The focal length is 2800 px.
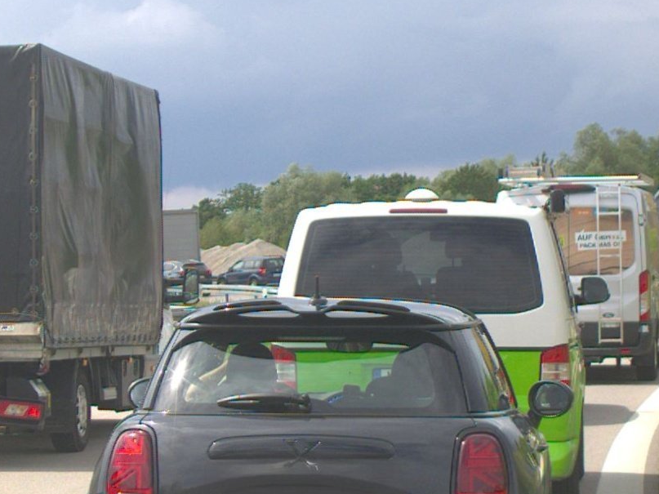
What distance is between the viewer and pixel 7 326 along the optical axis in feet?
68.9

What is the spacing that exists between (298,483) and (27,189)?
439 inches

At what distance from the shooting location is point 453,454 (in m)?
9.93

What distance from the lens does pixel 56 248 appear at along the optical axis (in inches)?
824

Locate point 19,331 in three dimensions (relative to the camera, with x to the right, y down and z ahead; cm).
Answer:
(-231, 62, 2080)

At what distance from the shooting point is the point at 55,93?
825 inches

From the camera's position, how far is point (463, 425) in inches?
391

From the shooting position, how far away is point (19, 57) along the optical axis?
68.8 feet

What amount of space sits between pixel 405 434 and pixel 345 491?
30 centimetres

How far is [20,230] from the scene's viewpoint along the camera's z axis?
2083 centimetres

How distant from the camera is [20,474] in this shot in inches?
815

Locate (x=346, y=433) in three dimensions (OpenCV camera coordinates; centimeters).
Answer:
(6, 66, 993)

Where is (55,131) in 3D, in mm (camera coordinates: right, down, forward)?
(-2047, -866, 20901)

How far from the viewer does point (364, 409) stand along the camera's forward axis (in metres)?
12.1
